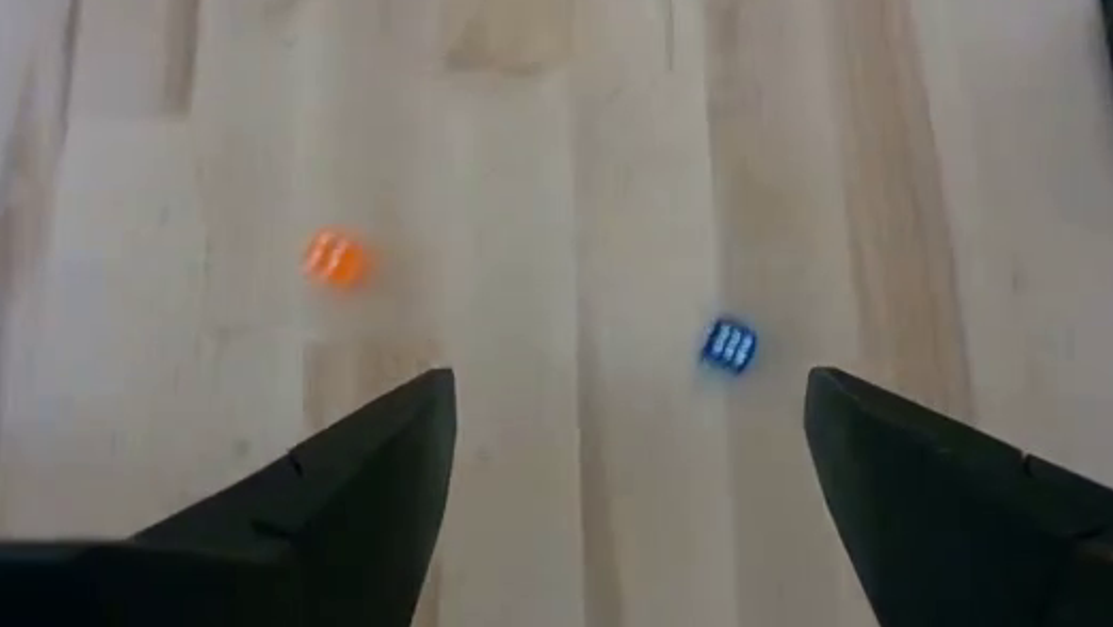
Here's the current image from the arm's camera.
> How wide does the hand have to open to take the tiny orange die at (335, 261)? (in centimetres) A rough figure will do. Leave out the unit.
2
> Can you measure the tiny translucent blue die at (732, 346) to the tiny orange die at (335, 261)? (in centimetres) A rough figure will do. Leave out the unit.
13
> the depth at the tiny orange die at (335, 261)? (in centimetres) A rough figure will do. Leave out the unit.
22
